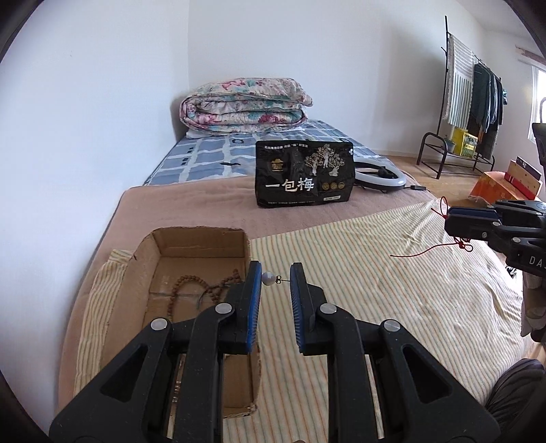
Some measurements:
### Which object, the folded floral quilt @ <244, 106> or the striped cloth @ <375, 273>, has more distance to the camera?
folded floral quilt

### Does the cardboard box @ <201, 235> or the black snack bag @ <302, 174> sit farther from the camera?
black snack bag

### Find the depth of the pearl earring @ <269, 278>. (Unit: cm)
11.8

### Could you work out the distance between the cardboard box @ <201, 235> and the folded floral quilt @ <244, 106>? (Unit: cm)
95.1

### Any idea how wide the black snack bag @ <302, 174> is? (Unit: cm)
14.8

